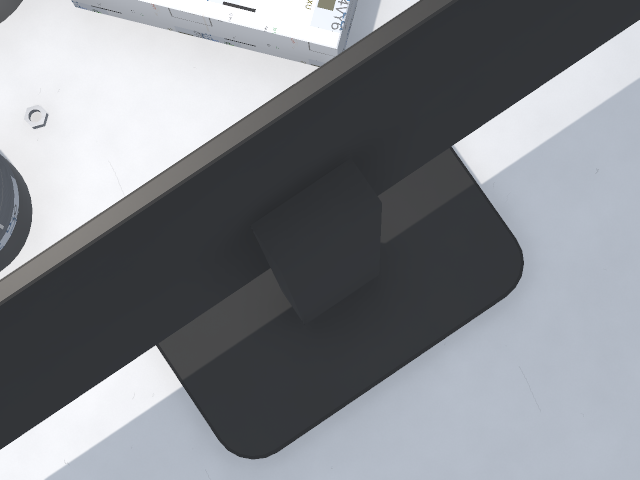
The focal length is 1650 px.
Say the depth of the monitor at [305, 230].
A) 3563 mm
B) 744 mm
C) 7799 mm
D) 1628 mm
B) 744 mm
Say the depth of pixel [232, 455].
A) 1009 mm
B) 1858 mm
A) 1009 mm
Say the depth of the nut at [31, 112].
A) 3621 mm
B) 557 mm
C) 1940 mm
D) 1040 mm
D) 1040 mm
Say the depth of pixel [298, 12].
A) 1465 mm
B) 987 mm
B) 987 mm
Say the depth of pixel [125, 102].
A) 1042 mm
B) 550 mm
A) 1042 mm
